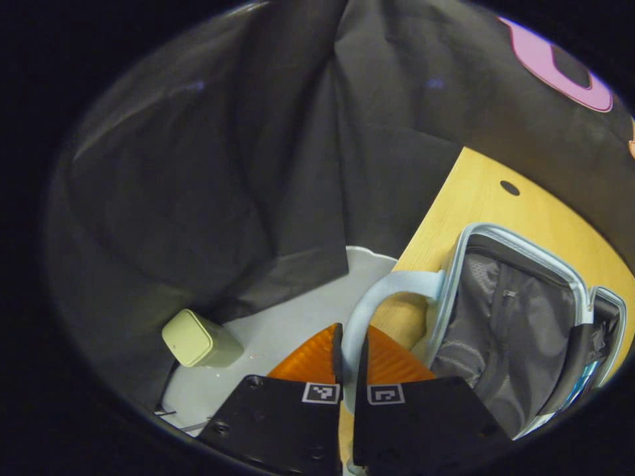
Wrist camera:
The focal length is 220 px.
how far away is the spot at (282,260) from the camera in this shot
0.795 meters

Need the closer of the spot at (458,371) and the spot at (410,313) to the camera.
the spot at (458,371)

What distance separates the spot at (444,233) from the camera?
0.256 meters

For this image, determine the depth of the spot at (434,191).
0.602 meters

Which is at a greater distance from the camera, the spot at (210,107) or the spot at (274,203)?
the spot at (274,203)

